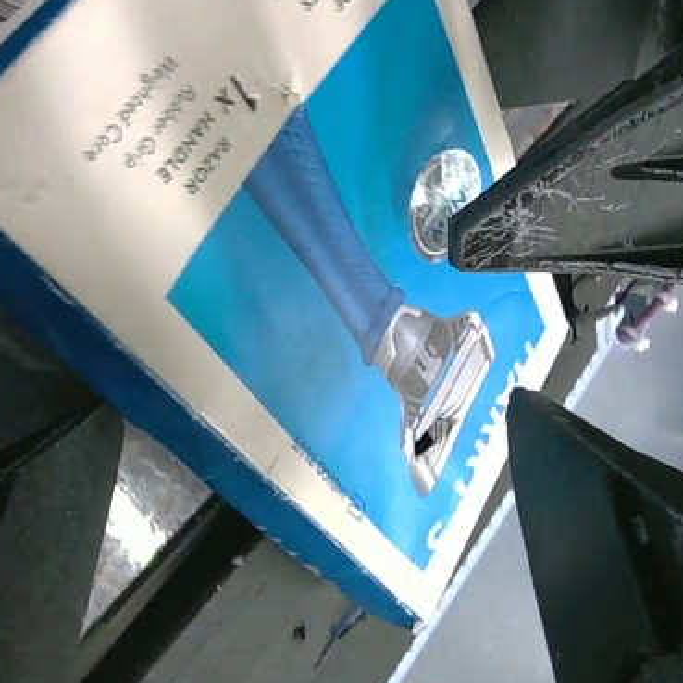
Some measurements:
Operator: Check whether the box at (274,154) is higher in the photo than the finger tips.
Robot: Yes.
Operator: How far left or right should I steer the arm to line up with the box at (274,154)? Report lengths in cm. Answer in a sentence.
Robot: The side offset from the fingertips to the box at (274,154) works out to 0.7cm to the left.
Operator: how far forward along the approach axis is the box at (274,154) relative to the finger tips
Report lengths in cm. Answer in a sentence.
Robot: Projected onto the approach axis, the distance from the fingertips to the box at (274,154) comes to 2.4cm.
